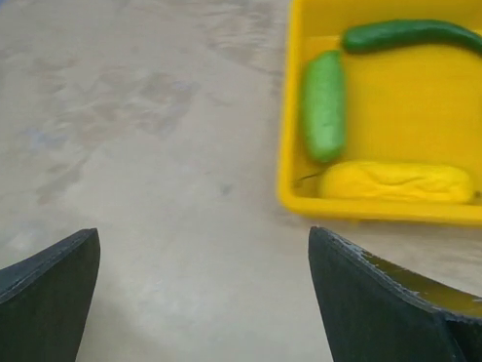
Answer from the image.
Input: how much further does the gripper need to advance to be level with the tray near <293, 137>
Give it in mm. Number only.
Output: 191
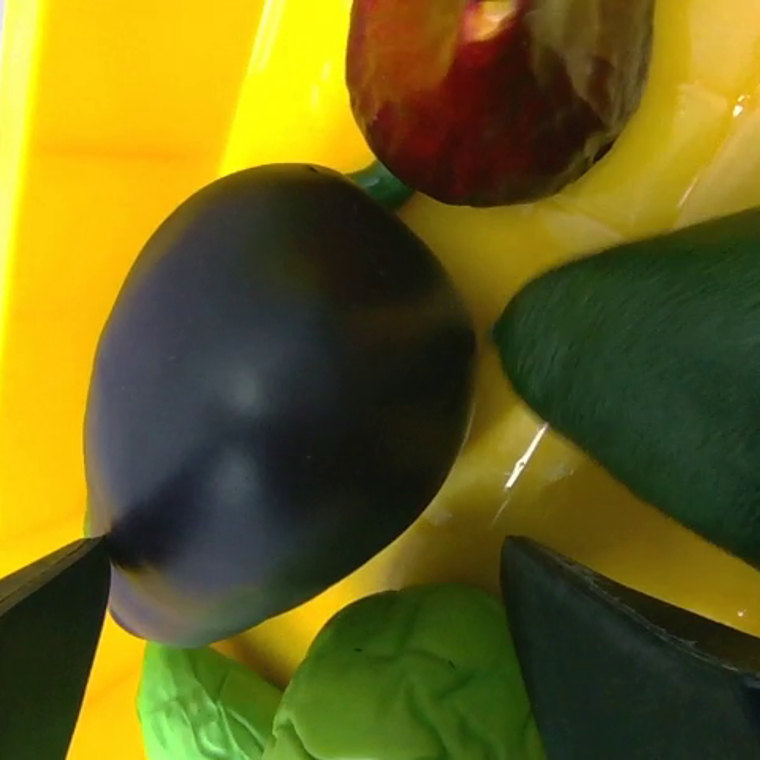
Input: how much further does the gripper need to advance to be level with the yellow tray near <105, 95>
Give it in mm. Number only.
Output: 72
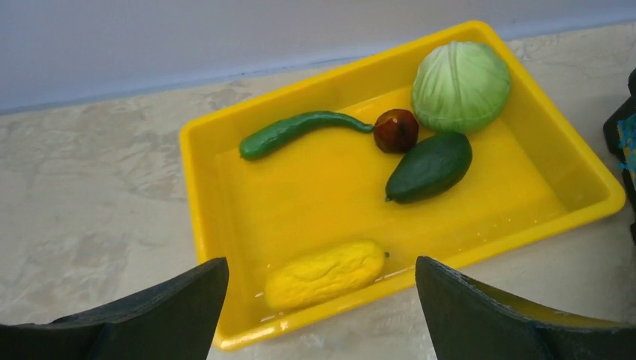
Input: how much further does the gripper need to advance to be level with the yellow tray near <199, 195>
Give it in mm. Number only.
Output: 157
